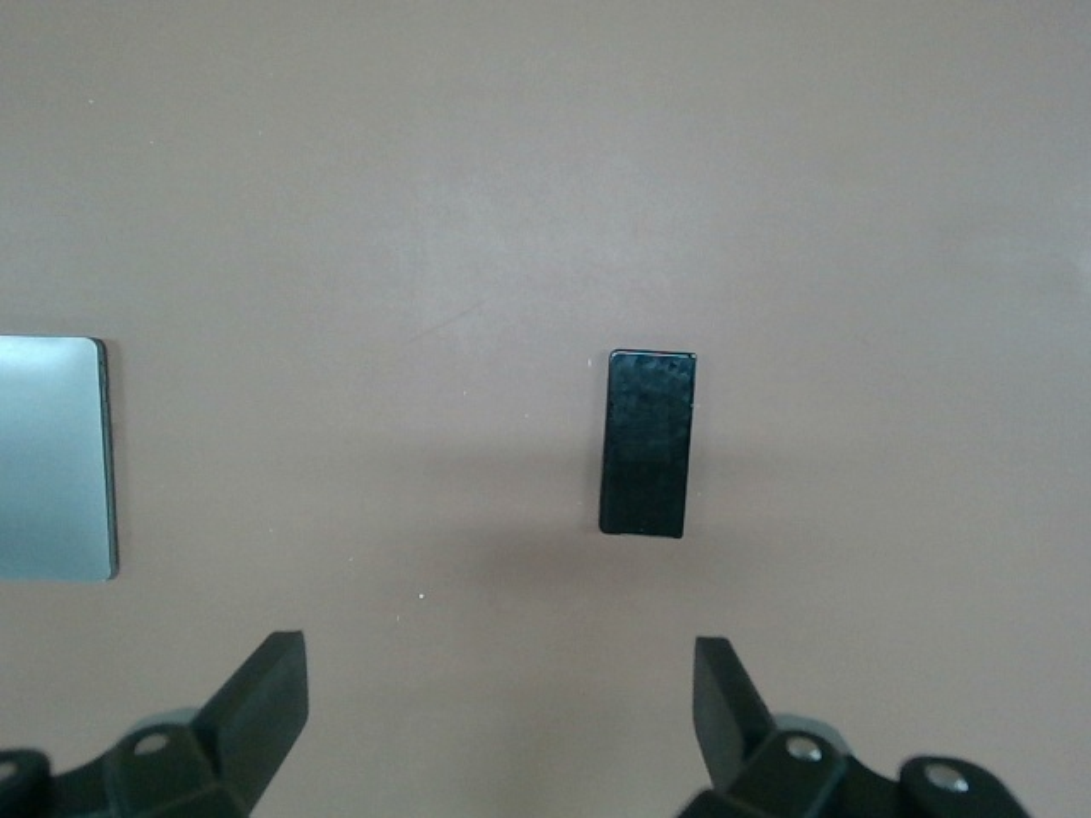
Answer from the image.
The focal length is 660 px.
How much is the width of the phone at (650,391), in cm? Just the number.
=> 7.2
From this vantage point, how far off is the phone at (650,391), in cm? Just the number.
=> 55.1
